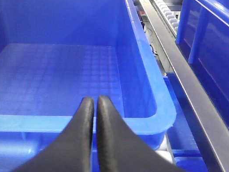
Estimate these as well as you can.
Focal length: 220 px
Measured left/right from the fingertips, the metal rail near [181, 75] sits 16.2 cm to the right.
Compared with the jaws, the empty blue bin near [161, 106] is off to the right.
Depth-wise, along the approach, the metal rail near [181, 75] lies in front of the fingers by 26.5 cm.
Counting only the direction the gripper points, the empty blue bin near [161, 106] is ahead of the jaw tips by 5.7 cm.
